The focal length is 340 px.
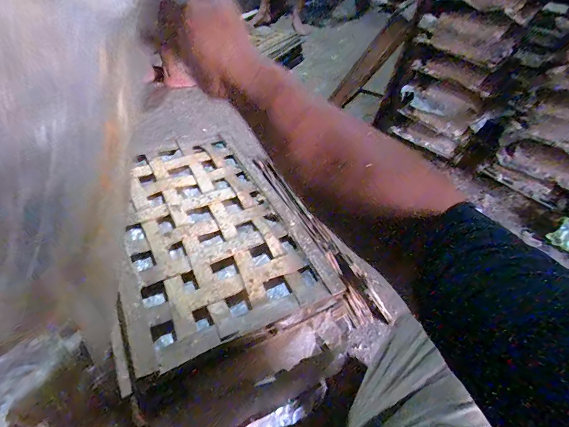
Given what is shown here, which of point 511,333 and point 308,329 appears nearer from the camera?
point 511,333

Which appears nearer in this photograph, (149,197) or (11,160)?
(11,160)

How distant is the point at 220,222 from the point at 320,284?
22.4cm

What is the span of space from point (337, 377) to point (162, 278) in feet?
1.849

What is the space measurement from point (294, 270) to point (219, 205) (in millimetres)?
208

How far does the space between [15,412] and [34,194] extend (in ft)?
2.155

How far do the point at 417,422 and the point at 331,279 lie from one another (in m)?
0.245

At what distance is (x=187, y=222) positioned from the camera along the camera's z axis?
0.635m

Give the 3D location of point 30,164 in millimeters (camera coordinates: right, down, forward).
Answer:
(-315, -60, 415)

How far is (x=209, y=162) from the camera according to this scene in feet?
2.510

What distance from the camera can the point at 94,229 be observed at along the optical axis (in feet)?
1.669

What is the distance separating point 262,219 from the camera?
25.51 inches

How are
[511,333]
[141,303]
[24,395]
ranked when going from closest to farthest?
1. [511,333]
2. [141,303]
3. [24,395]

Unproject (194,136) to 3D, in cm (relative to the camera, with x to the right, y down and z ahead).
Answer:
(-21.3, -18.0, 79.2)

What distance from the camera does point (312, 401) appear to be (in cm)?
83.2

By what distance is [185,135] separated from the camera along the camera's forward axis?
789 mm

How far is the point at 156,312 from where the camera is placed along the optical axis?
0.491 m

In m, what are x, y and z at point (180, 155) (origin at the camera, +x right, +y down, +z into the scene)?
(-0.242, -0.134, 0.778)

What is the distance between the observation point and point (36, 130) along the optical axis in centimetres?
39.9

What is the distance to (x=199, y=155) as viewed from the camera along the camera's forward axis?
0.767 meters

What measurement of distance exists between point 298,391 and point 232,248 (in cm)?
46.1

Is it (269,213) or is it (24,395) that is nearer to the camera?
(269,213)

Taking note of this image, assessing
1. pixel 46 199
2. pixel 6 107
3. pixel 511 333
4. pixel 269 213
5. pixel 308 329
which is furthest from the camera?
pixel 269 213
